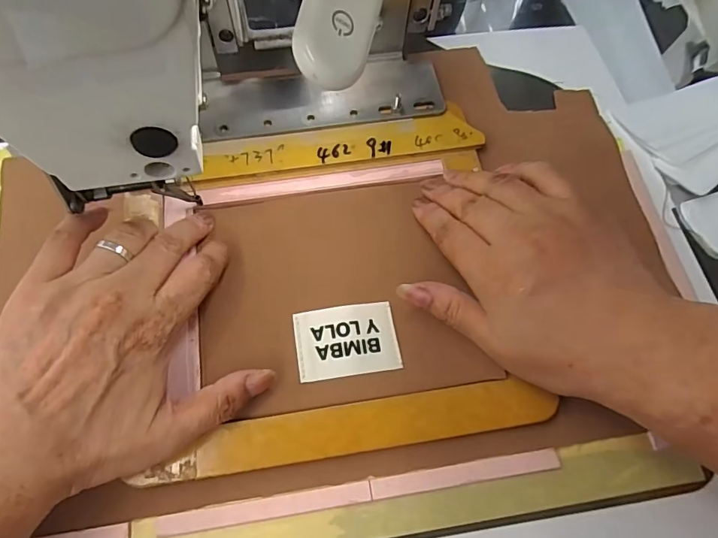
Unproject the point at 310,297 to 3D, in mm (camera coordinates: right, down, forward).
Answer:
(-30, 18, 277)

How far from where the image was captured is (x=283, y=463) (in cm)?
23.7

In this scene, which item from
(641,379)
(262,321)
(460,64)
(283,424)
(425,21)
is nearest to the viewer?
(641,379)

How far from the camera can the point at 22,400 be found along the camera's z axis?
190mm

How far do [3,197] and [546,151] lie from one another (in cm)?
37.5

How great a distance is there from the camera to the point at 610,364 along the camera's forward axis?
0.706 ft

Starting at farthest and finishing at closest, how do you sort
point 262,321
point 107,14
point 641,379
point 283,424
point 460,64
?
point 460,64 → point 262,321 → point 283,424 → point 641,379 → point 107,14

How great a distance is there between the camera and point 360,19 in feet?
0.554

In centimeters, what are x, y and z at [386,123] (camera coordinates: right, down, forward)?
(1.8, -10.0, 31.4)

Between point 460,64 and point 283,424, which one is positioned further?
point 460,64

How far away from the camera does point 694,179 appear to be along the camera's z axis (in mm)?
318

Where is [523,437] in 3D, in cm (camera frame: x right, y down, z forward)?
(8.8, 9.0, 24.9)

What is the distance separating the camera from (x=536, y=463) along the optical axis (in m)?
0.247

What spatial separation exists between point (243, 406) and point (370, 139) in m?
0.190

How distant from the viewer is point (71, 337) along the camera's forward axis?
202 millimetres

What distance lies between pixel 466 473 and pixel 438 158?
0.642ft

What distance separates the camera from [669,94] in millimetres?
353

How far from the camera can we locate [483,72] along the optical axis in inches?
13.87

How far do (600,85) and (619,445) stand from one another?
0.259 m

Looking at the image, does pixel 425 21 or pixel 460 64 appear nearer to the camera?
pixel 425 21

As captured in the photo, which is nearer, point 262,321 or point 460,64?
point 262,321

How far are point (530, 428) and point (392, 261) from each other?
121 millimetres
